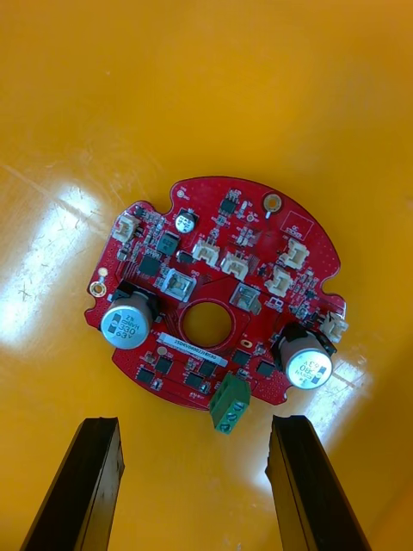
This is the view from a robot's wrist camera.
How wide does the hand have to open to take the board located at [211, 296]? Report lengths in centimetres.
8.4
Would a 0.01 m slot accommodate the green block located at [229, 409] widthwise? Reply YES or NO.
NO
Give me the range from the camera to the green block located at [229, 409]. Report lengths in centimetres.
12.0
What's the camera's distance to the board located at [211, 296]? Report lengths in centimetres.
12.3
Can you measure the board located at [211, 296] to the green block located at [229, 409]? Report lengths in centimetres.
4.0
